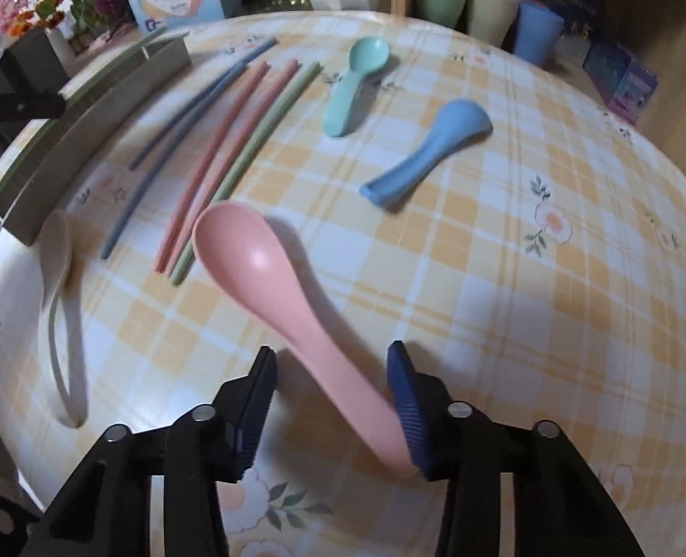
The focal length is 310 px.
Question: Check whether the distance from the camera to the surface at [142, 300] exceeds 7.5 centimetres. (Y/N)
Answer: Y

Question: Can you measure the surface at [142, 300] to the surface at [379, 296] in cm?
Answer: 12.5 centimetres

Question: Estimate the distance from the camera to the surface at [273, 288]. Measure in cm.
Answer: 13.4 centimetres

